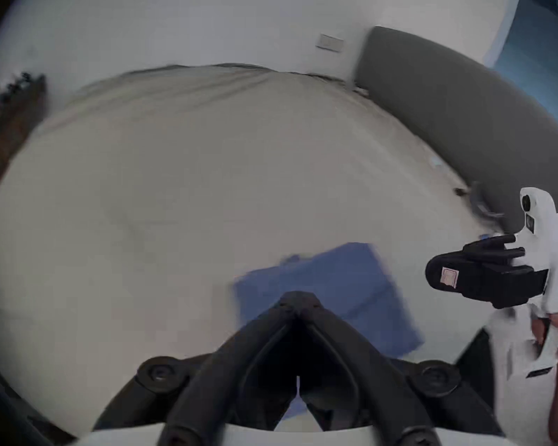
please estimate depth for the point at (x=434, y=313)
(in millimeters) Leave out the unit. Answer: 263
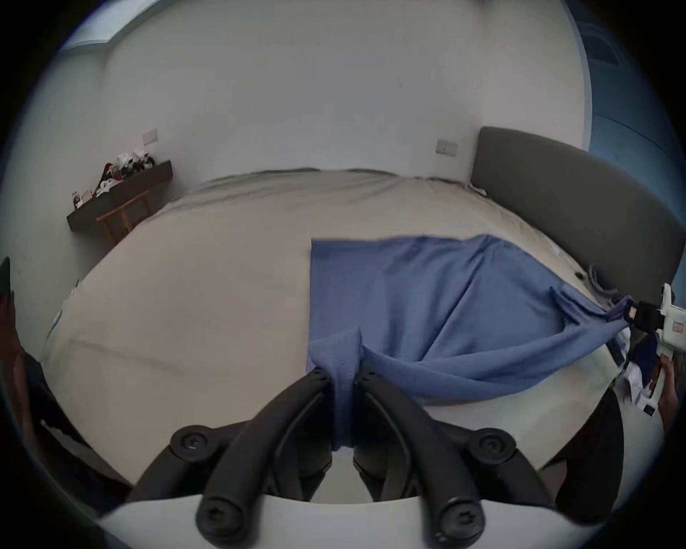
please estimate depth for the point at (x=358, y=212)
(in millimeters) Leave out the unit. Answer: 632
